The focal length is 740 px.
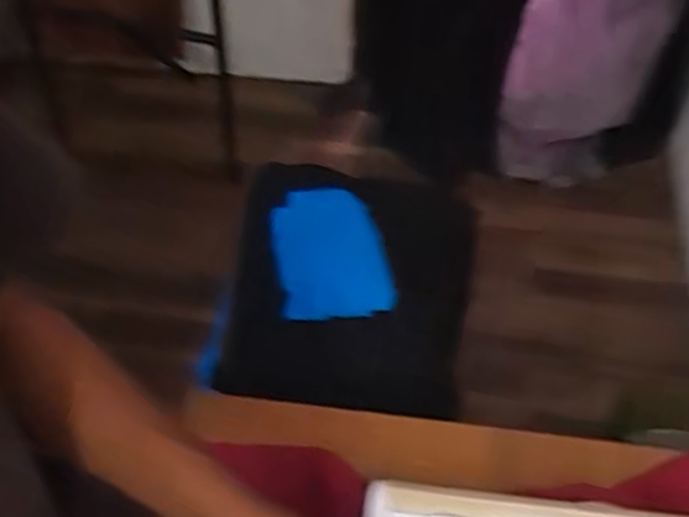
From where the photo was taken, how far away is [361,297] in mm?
1168

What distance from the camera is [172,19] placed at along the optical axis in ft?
5.73

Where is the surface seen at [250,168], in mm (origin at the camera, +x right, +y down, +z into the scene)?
(-270, -257, 2114)

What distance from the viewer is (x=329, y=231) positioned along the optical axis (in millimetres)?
1228

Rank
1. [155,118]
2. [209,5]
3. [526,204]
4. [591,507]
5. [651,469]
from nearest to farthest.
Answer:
1. [591,507]
2. [651,469]
3. [209,5]
4. [526,204]
5. [155,118]

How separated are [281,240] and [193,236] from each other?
99.3 cm

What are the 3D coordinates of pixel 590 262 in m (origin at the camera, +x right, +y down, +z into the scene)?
(0.637, 0.011, 1.931)

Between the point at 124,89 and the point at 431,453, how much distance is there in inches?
70.67

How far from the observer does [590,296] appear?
1.89 m

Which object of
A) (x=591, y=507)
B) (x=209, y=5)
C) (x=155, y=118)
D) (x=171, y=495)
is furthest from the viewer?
(x=155, y=118)

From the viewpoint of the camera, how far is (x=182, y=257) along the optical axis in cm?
214.8

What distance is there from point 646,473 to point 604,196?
1329 millimetres

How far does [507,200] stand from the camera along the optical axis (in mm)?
2014

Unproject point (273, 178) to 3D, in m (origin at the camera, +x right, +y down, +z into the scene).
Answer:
(-0.123, -0.139, 1.280)

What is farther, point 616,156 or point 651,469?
point 616,156

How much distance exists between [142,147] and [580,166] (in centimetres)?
126.8

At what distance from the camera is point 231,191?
211.6cm

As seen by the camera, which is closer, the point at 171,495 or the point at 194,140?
the point at 171,495

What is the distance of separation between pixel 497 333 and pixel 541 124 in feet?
1.97

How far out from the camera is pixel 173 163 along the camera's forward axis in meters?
2.17

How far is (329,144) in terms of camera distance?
2.09 metres

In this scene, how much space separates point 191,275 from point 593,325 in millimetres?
1053
